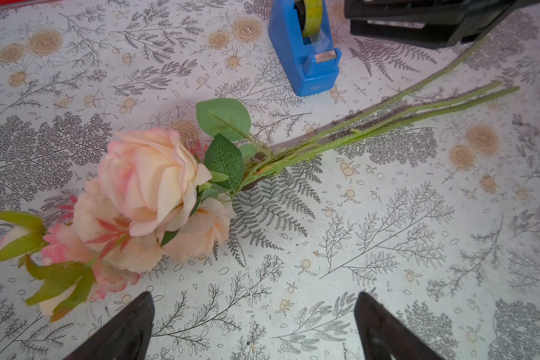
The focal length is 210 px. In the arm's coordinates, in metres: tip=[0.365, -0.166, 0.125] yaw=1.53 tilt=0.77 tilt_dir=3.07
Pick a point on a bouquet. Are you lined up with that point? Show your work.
Bouquet: pixel (155, 209)
Where the gripper would land if lowered straight down: (254, 274)
Gap right in the image ≈ -0.060 m
Gap up in the image ≈ 0.043 m
Image right, in the arm's axes = (cos(yaw), sin(yaw)) = (cos(1.53), sin(1.53)) = (0.041, 0.999)
Image up, in the arm's axes = (-sin(yaw), cos(yaw)) = (-0.999, 0.041)
Move = gap right * image right + gap up * image up = -0.060 * (0.041, 0.999) + 0.043 * (-0.999, 0.041) = (-0.045, -0.058) m
Goal = tip + move = (0.365, -0.166) + (-0.045, -0.058) = (0.320, -0.224) m
Length of the move = sqrt((-0.045)^2 + (-0.058)^2) = 0.073 m
Lined up (within 0.02 m)? 0.073 >= 0.02, so no
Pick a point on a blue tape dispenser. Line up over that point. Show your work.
Blue tape dispenser: pixel (308, 55)
Where the gripper would land if lowered straight down: (254, 274)
Gap right in the image ≈ 0.059 m
Gap up in the image ≈ 0.213 m
Image right, in the arm's axes = (cos(yaw), sin(yaw)) = (cos(1.53), sin(1.53)) = (0.041, 0.999)
Image up, in the arm's axes = (-sin(yaw), cos(yaw)) = (-0.999, 0.041)
Move = gap right * image right + gap up * image up = 0.059 * (0.041, 0.999) + 0.213 * (-0.999, 0.041) = (-0.210, 0.068) m
Goal = tip + move = (0.365, -0.166) + (-0.210, 0.068) = (0.155, -0.098) m
Length of the move = sqrt((-0.210)^2 + 0.068^2) = 0.221 m
Lined up before the move (within 0.02 m)? 0.221 >= 0.02, so no
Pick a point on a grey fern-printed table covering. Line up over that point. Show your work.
Grey fern-printed table covering: pixel (418, 216)
Where the gripper would land if lowered straight down: (254, 274)
Gap right in the image ≈ 0.174 m
Gap up in the image ≈ 0.051 m
Image right, in the arm's axes = (cos(yaw), sin(yaw)) = (cos(1.53), sin(1.53)) = (0.041, 0.999)
Image up, in the arm's axes = (-sin(yaw), cos(yaw)) = (-0.999, 0.041)
Move = gap right * image right + gap up * image up = 0.174 * (0.041, 0.999) + 0.051 * (-0.999, 0.041) = (-0.044, 0.176) m
Goal = tip + move = (0.365, -0.166) + (-0.044, 0.176) = (0.321, 0.010) m
Length of the move = sqrt((-0.044)^2 + 0.176^2) = 0.181 m
Lined up before the move (within 0.02 m)? 0.181 >= 0.02, so no
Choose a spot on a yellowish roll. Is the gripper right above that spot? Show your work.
Yellowish roll: pixel (316, 15)
Where the gripper would land if lowered straight down: (254, 274)
Gap right in the image ≈ 0.064 m
Gap up in the image ≈ 0.241 m
Image right, in the arm's axes = (cos(yaw), sin(yaw)) = (cos(1.53), sin(1.53)) = (0.041, 0.999)
Image up, in the arm's axes = (-sin(yaw), cos(yaw)) = (-0.999, 0.041)
Move = gap right * image right + gap up * image up = 0.064 * (0.041, 0.999) + 0.241 * (-0.999, 0.041) = (-0.238, 0.074) m
Goal = tip + move = (0.365, -0.166) + (-0.238, 0.074) = (0.127, -0.092) m
Length of the move = sqrt((-0.238)^2 + 0.074^2) = 0.249 m
Lined up (within 0.02 m)? 0.249 >= 0.02, so no
